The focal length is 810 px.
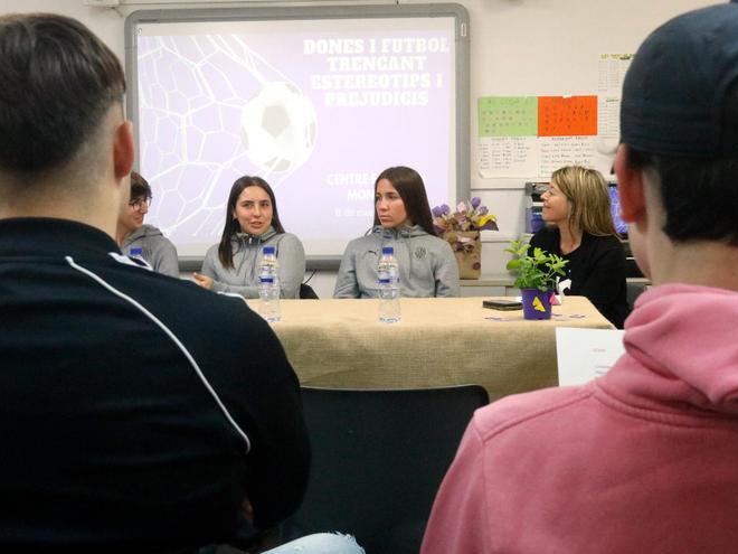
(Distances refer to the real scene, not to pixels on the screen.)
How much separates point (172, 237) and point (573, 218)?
102 inches

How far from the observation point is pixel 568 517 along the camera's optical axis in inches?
22.9

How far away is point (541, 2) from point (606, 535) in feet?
15.4

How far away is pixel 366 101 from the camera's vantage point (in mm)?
4903

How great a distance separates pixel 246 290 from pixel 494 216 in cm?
186

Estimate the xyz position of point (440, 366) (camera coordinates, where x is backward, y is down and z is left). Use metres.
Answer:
(-2.26, 0.25, -0.20)

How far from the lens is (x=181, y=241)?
5.07m

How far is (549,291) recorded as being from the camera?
2364 millimetres

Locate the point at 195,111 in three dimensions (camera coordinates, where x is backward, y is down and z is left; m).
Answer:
(-5.02, -1.01, 1.06)

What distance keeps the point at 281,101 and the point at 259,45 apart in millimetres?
352

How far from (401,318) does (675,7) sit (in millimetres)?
3400

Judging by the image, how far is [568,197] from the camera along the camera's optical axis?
3.59m

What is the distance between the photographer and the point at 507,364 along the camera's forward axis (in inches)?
88.1

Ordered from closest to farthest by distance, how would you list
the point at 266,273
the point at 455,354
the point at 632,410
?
the point at 632,410 < the point at 455,354 < the point at 266,273

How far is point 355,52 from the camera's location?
4863 millimetres

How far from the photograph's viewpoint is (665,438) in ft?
1.80

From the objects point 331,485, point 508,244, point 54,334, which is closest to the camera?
point 54,334

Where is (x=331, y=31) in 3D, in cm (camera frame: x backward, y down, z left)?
(-487, -146, 22)

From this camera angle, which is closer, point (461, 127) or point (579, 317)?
point (579, 317)

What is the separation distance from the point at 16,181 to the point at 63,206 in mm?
59

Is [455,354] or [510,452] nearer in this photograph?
[510,452]

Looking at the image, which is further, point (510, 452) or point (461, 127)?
point (461, 127)

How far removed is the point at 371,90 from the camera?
4.89 m
